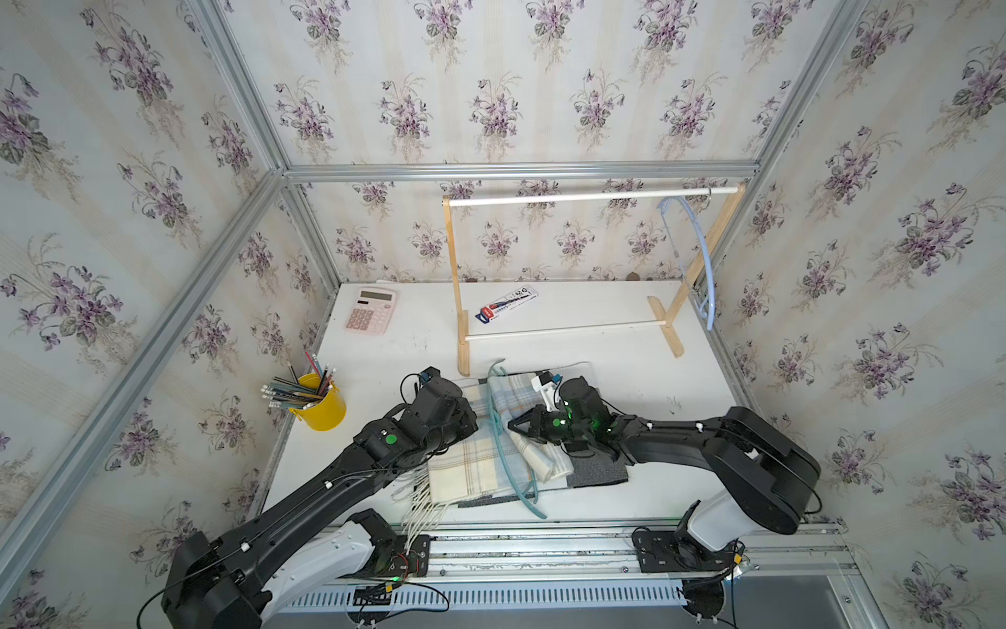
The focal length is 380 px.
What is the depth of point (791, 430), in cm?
91.4
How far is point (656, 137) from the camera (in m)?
0.938
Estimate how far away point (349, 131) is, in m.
0.914
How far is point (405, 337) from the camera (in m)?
1.096
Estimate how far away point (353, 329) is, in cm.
109.9
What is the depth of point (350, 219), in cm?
110.3
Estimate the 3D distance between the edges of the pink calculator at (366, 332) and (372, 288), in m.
0.135
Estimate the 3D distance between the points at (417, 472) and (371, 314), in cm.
49.2
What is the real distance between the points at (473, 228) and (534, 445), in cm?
64.3
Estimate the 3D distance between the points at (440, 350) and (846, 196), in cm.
97.6
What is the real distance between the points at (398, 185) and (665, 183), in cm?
71.7
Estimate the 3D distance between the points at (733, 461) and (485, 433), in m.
0.532
